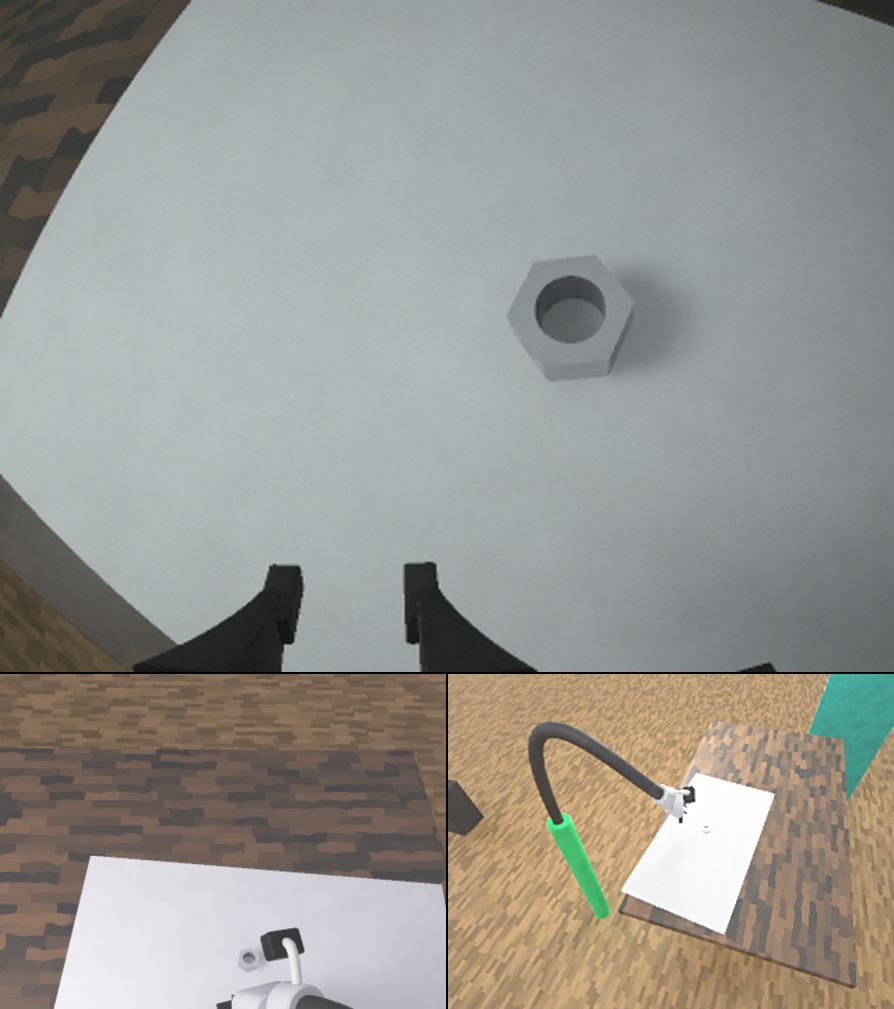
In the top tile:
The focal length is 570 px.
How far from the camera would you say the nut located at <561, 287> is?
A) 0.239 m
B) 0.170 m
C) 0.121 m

B

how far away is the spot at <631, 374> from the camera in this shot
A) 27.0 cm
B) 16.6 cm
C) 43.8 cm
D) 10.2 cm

B

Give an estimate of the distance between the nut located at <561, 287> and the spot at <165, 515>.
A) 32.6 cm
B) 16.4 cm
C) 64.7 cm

B

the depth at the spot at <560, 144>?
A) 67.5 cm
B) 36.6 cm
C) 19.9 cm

C

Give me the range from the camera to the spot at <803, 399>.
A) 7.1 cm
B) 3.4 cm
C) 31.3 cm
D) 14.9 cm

D

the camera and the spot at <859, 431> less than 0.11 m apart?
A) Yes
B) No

B

